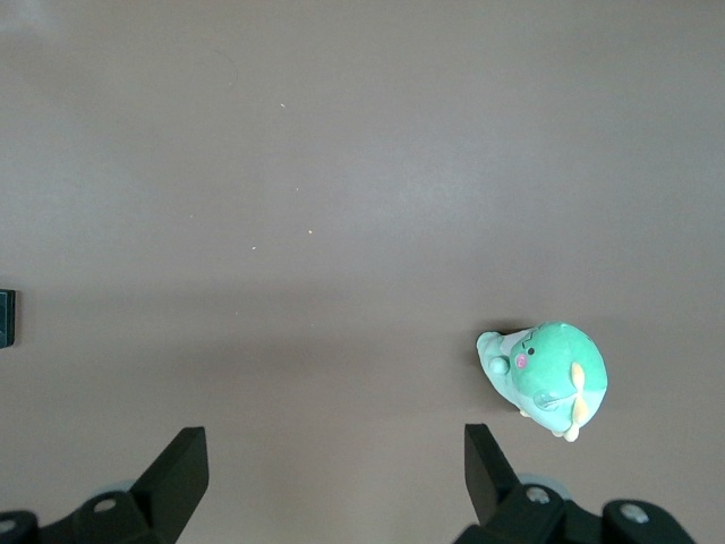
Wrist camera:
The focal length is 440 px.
Prompt: how far away is the spot at <295, 232> from the camera in this shot
a) 62.2 cm
b) 31.2 cm
Response: a) 62.2 cm

Prompt: I'm wondering how far the spot at <279, 438> is from the spot at <27, 260>.
a) 23.3 cm
b) 44.3 cm
c) 12.3 cm
Response: b) 44.3 cm

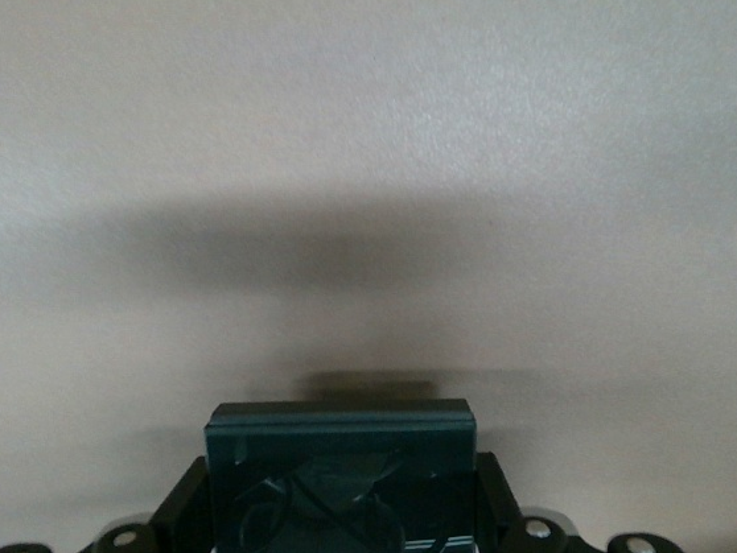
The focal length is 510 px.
Prompt: how far away is the spot at <317, 28> from the camera in this shot
a) 59.0 cm
b) 23.0 cm
c) 36.8 cm
d) 14.3 cm
Response: d) 14.3 cm

Prompt: I'm wondering how far the spot at <193, 341> is from the spot at <404, 388>.
a) 14.0 cm
b) 9.8 cm
c) 6.9 cm
Response: c) 6.9 cm

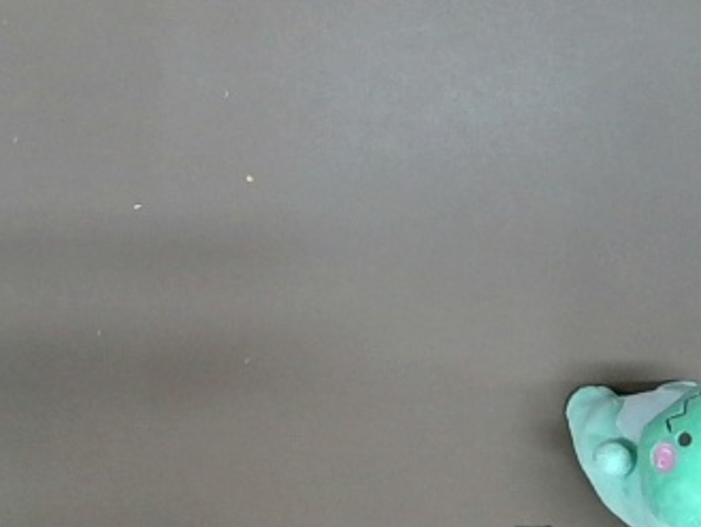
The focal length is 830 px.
Prompt: how far away is the spot at <113, 124> from the camera in this shot
a) 58.0 cm
b) 90.7 cm
Response: a) 58.0 cm

Prompt: I'm wondering how far the spot at <145, 193> is from the spot at <135, 272>.
a) 12.4 cm
b) 2.7 cm
c) 26.7 cm
d) 5.8 cm
Response: d) 5.8 cm

